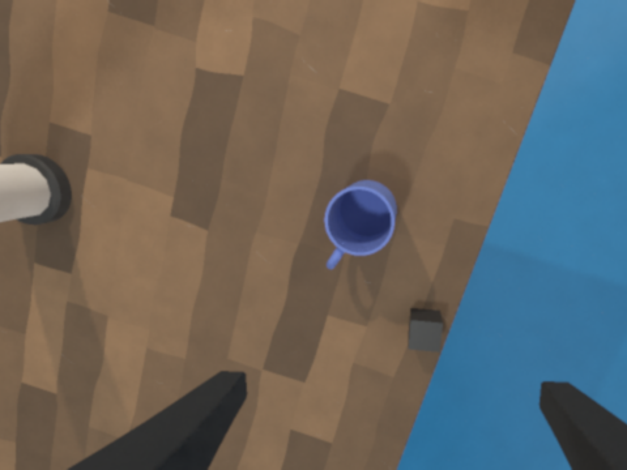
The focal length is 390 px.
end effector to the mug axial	372 mm
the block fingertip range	367 mm
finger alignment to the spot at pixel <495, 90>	114 mm to the right and 136 mm up
